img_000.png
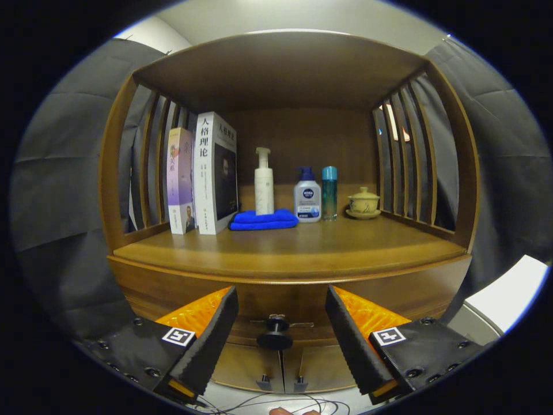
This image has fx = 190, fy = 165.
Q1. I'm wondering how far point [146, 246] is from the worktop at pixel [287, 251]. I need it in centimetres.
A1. around 22.6 cm

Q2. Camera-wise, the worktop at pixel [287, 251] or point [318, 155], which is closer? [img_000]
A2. the worktop at pixel [287, 251]

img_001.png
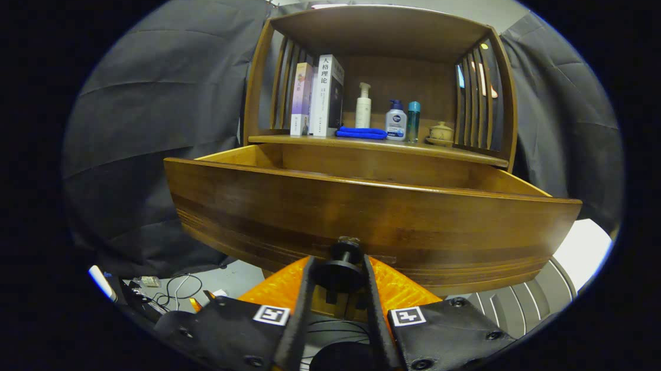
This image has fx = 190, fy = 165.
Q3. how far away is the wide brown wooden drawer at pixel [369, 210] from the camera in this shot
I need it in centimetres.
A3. around 14.3 cm

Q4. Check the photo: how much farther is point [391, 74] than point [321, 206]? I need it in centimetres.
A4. around 40.3 cm

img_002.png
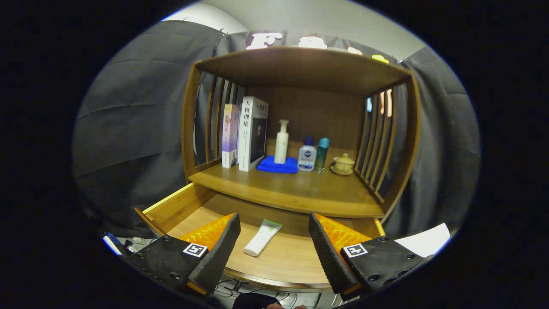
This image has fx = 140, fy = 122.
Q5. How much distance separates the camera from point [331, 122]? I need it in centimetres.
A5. around 53.5 cm

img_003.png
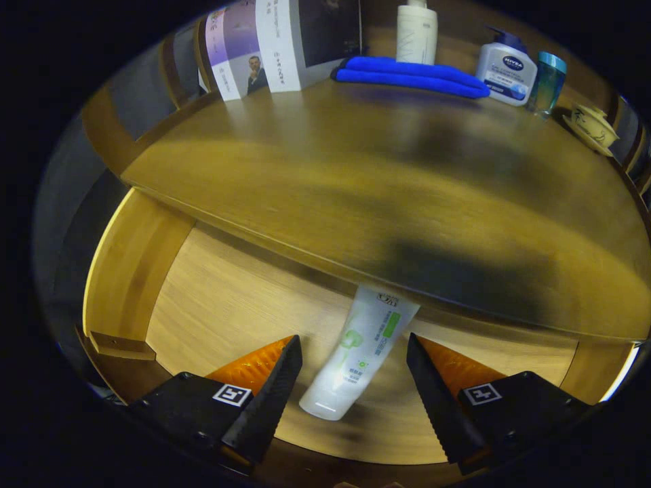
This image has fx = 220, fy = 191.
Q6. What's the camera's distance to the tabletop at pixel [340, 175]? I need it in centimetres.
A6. around 8.8 cm

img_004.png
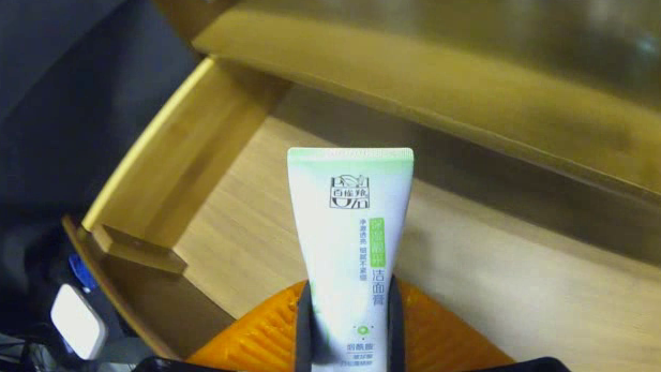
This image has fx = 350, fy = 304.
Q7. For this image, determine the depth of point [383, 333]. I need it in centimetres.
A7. around 12.0 cm

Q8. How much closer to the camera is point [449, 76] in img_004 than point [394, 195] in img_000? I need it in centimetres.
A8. 23.1 cm

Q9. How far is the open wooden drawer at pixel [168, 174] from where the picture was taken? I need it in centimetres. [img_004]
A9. around 28.0 cm

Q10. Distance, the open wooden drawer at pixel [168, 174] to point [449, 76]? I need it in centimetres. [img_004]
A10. around 23.8 cm

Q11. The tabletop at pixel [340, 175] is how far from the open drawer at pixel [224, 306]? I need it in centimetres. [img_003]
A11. around 17.3 cm

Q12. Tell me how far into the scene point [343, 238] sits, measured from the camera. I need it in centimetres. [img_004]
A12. around 12.0 cm

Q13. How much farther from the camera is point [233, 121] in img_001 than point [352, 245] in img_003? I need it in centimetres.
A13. 75.0 cm

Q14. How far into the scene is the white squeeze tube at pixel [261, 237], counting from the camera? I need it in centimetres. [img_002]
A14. around 27.5 cm

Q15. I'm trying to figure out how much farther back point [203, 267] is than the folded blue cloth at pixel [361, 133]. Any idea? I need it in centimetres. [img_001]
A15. around 38.6 cm

